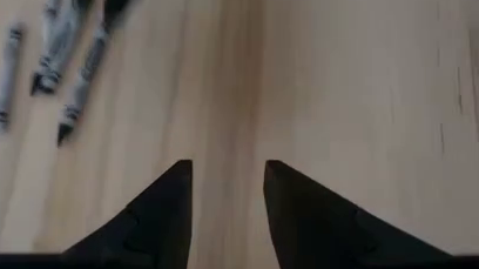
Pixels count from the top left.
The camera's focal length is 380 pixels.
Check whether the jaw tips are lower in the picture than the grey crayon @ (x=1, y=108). Yes.
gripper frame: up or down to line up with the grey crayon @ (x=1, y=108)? To aim directly at the grey crayon @ (x=1, y=108), the end effector must shift, in its own frame, down.
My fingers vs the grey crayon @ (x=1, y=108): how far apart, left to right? Roughly 13.6 cm to the left for the grey crayon @ (x=1, y=108).
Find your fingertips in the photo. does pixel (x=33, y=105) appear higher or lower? Pixel (x=33, y=105) is higher in the photo.
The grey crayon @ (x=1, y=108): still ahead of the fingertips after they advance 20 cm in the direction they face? No
